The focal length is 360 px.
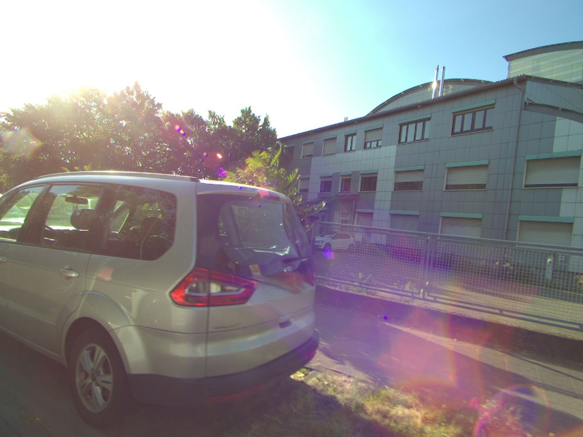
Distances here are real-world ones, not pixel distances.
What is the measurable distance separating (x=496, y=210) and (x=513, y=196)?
111cm

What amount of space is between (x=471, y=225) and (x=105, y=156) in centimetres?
2812

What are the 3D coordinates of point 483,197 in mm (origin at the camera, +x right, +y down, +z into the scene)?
(11190, -1142, 21451)

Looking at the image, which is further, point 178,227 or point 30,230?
point 30,230

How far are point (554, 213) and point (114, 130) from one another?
3015cm

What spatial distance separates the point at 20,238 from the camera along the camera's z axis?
3562mm

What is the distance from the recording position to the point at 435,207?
78.6 feet

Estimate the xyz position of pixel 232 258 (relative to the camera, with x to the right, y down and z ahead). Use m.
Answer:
(-0.37, 0.24, 2.23)

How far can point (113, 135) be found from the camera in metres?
29.1

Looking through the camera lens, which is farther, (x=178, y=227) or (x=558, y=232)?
(x=558, y=232)

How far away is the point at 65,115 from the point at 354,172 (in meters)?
23.5

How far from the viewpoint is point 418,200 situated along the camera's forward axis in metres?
25.1

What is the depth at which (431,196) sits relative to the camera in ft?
79.7

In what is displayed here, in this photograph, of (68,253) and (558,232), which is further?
(558,232)

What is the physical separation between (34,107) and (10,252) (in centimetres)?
3341

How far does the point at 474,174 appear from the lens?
2229 cm

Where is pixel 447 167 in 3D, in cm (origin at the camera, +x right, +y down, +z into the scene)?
(1002, -312, 2353)

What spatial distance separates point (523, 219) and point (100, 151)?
3068 centimetres

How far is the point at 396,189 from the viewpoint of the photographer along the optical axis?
27.7 m

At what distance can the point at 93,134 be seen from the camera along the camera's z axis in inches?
1154

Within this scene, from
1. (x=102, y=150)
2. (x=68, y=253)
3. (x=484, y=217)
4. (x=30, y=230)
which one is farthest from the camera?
(x=102, y=150)

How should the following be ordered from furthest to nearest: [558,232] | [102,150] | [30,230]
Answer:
[102,150]
[558,232]
[30,230]

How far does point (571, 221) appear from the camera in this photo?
17.8 meters
